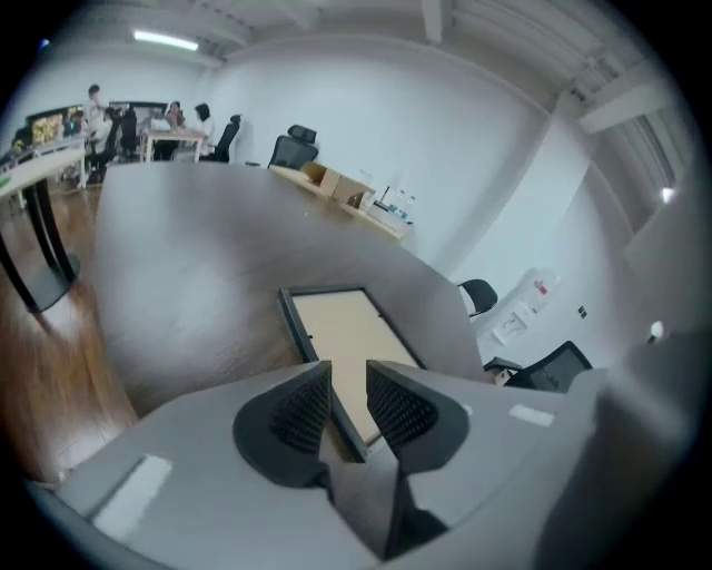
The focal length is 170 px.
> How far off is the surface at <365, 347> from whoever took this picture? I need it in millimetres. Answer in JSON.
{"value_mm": 184}
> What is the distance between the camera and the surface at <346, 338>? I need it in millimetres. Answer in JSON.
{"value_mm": 182}
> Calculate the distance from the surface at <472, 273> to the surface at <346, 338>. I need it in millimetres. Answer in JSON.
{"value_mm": 1556}
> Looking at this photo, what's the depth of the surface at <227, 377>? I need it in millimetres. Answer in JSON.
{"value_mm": 101}
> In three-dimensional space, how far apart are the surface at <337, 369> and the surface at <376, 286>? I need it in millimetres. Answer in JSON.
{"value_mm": 192}
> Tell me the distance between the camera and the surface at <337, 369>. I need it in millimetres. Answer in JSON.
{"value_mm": 150}
